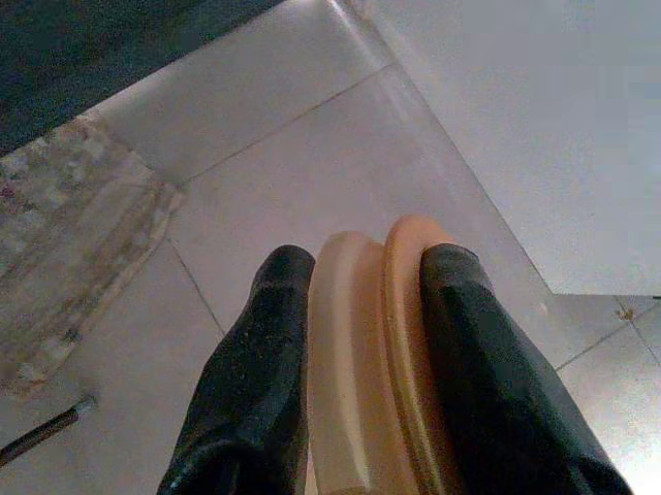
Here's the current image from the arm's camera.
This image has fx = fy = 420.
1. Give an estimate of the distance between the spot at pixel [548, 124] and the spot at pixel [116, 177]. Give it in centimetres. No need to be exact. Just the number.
69
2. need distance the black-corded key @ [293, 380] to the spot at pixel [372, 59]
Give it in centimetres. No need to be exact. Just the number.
can't see any black-corded key
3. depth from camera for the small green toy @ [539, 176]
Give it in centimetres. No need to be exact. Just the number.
small green toy not visible
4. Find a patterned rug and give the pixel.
[63, 249]
